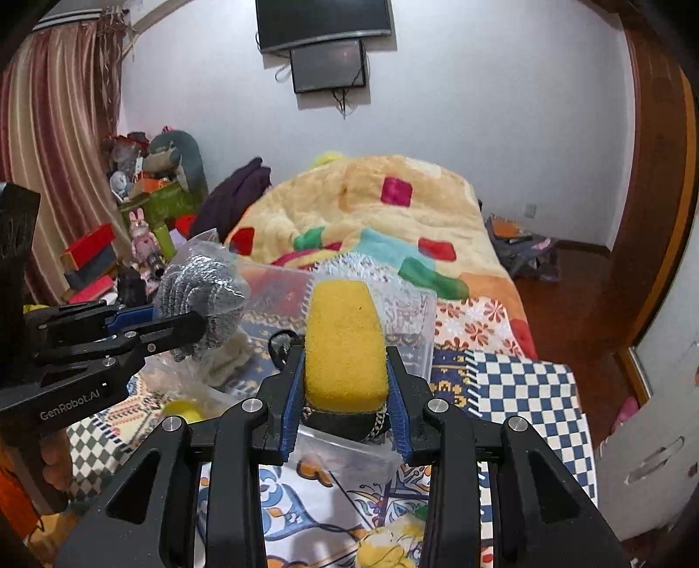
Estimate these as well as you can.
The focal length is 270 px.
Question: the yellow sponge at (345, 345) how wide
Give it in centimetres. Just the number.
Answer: 3.5

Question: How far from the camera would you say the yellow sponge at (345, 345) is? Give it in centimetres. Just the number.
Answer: 11.4

